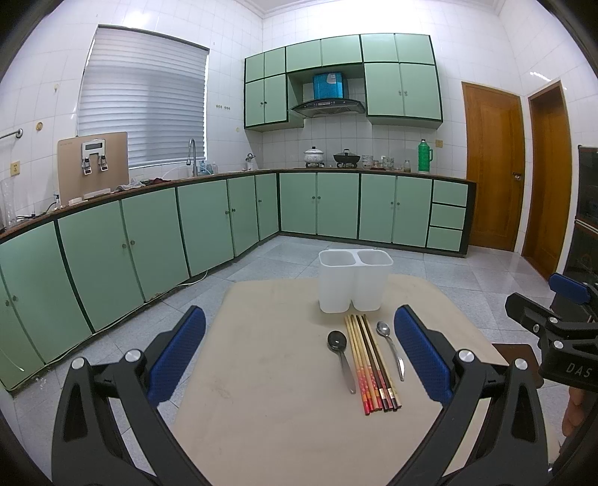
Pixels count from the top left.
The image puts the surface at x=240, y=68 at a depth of 2.3 metres.
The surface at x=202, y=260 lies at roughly 1.7 metres from the camera.
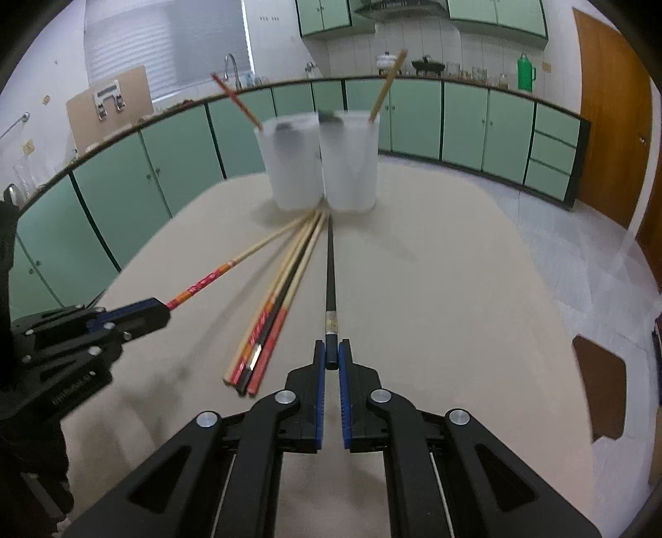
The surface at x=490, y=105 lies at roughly 1.2 metres from the camera.
